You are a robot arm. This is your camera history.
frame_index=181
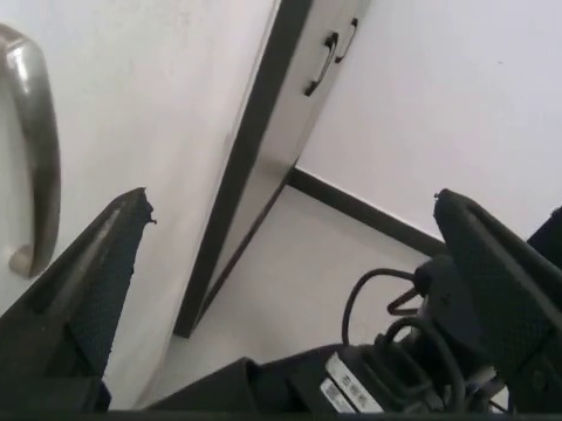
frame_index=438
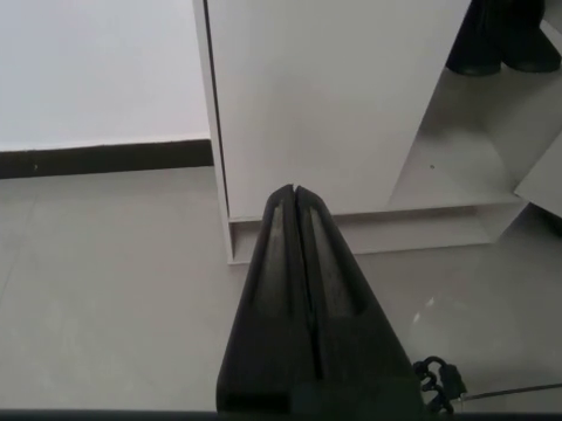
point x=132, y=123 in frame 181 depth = 0.268 m
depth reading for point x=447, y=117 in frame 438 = 0.792 m
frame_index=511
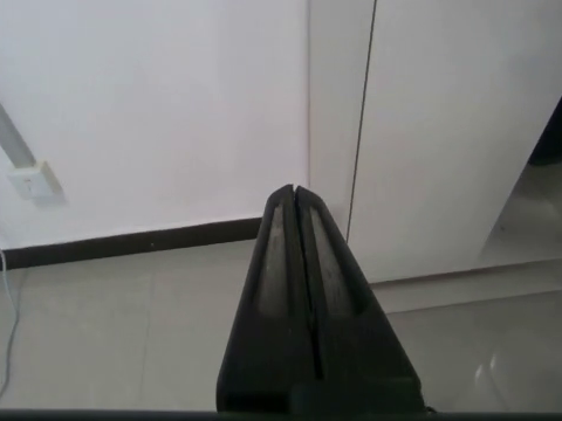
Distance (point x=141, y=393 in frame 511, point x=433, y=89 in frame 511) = 0.768 m
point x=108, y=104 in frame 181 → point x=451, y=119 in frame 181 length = 1.067 m
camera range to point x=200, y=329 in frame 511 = 0.855 m
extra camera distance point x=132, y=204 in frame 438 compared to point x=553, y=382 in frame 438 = 0.152 m
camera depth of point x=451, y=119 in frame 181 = 1.102 m
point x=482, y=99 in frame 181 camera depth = 1.074 m
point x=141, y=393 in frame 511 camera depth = 0.763 m
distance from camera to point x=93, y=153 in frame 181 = 0.234 m
